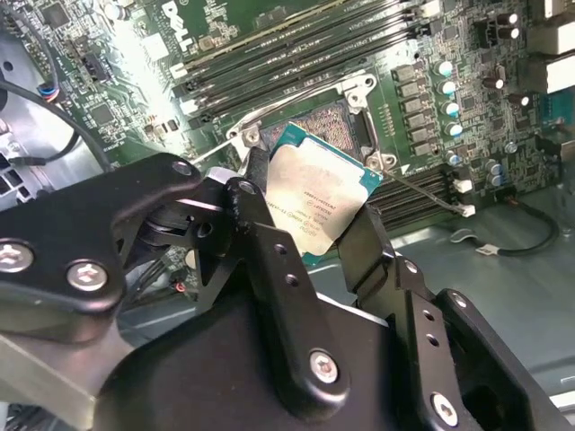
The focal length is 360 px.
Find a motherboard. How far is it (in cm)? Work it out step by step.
Location: (411, 83)
Edge pixels: (60, 104), (563, 104)
Size in the image = 563 − 60 = 503 px
Actual size ≈ 32.7 cm
Distance = focal length × actual size ÷ size in the image = 360 × 32.7 ÷ 503 = 23.4 cm
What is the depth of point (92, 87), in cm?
22.7
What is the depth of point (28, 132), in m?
0.253
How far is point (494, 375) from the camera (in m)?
0.092
